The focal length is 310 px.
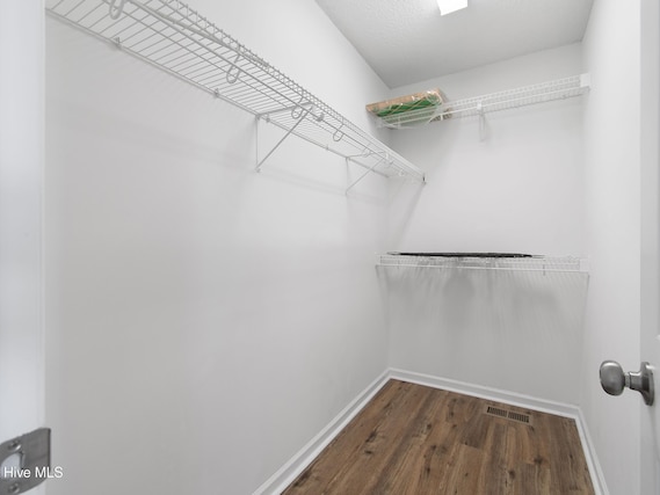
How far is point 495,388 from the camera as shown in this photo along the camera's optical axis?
238cm

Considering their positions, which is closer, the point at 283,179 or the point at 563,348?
the point at 283,179

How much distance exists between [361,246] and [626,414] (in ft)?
5.18

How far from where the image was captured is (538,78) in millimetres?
2253

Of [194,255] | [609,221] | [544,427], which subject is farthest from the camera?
[544,427]

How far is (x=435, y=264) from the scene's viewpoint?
8.34 ft

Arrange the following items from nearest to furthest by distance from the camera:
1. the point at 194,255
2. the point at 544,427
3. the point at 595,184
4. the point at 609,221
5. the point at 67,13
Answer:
the point at 67,13 → the point at 194,255 → the point at 609,221 → the point at 595,184 → the point at 544,427

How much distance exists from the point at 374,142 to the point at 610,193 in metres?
1.09

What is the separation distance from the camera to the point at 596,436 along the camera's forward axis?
164 centimetres

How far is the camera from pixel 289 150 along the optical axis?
5.24 ft

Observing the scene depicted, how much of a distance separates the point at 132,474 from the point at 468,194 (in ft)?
8.30

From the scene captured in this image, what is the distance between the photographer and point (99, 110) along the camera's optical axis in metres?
0.87

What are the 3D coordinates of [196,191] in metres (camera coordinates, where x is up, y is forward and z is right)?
(0.20, 1.13, -0.48)

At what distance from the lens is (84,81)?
84cm

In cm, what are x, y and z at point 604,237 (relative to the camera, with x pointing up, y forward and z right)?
(5, 148, 129)

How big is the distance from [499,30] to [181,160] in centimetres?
217

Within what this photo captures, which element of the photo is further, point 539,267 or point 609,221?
point 539,267

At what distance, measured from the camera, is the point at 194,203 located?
113cm

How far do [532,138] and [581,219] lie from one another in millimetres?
657

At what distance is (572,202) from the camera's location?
2147mm

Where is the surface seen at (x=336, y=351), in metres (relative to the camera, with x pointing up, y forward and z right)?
(-0.67, 2.01, 0.04)

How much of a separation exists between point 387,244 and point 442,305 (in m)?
0.68

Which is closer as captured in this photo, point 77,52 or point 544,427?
point 77,52
